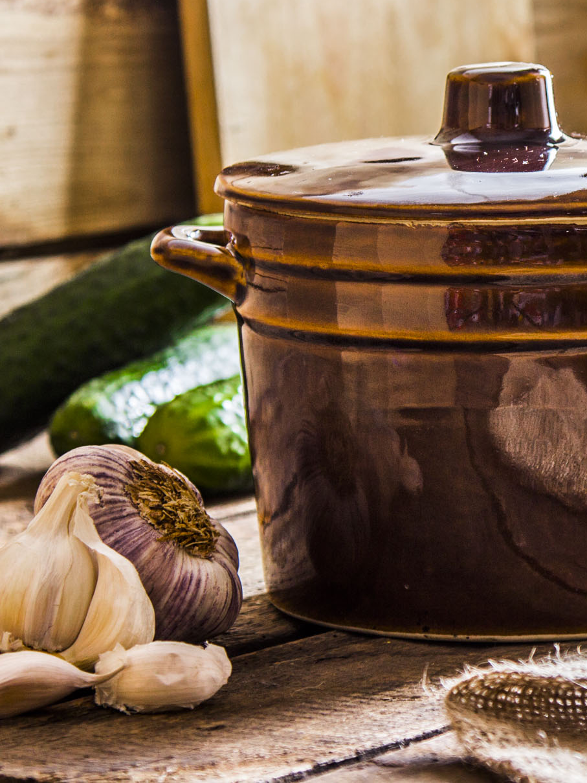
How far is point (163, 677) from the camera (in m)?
0.801
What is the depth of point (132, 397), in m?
1.057
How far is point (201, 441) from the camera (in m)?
1.000
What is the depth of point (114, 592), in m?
0.806
